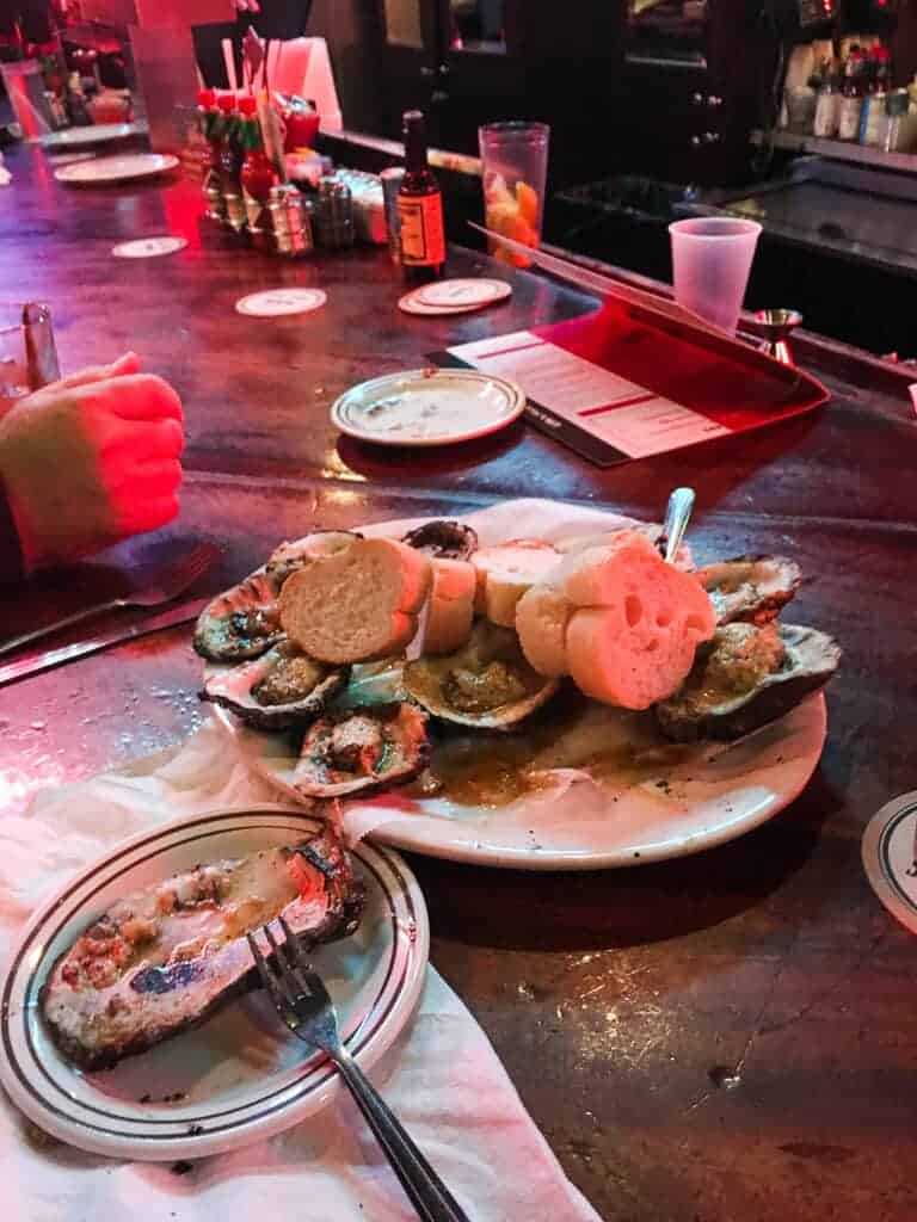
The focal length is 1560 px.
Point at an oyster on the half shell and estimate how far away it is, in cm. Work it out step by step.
Pixel: (749, 680)
Opposite edges: (660, 724), (831, 640)
Span in the image = sqrt((831 - 660)^2 + (724 - 640)^2) = 191 px
Physical span: about 8.5 cm
Depth = focal length * physical span / span in the image = 1560 * 8.5 / 191 = 69.4 cm
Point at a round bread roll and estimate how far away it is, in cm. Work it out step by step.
Pixel: (617, 621)
Opposite edges: (517, 621), (715, 623)
Span in the image = sqrt((715 - 517)^2 + (623 - 621)^2) = 198 px
Physical span: about 8.8 cm
Depth = focal length * physical span / span in the image = 1560 * 8.8 / 198 = 69.3 cm
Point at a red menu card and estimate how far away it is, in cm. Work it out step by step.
Pixel: (641, 376)
Opposite edges: (439, 355), (824, 399)
Span in the image = sqrt((824 - 439)^2 + (399 - 355)^2) = 388 px
Physical span: about 26.7 cm
Depth = focal length * physical span / span in the image = 1560 * 26.7 / 388 = 107.4 cm
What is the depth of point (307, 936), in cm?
62.3
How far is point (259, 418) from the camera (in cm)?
109.8
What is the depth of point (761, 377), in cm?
104.9
